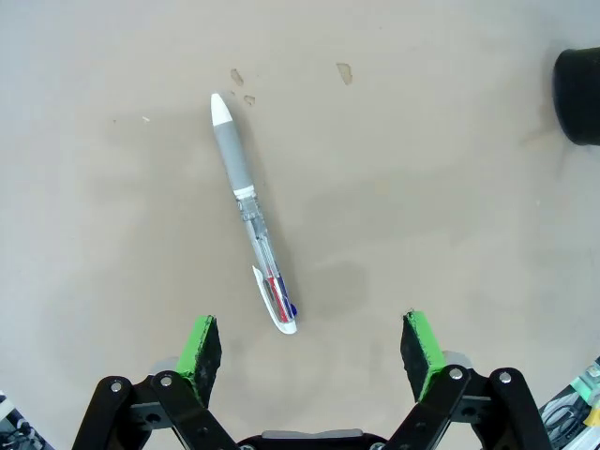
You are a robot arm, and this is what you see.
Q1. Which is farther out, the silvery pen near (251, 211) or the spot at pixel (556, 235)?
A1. spot at pixel (556, 235)

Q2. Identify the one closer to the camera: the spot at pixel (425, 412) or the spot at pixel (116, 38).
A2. spot at pixel (425, 412)

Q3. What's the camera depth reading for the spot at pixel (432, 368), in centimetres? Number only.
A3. 10

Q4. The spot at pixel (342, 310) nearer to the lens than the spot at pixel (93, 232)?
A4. no

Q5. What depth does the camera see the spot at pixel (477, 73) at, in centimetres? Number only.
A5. 18

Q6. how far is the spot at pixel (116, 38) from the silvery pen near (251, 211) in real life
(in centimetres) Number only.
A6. 13

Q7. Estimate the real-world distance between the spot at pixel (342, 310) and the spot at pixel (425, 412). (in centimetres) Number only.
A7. 13

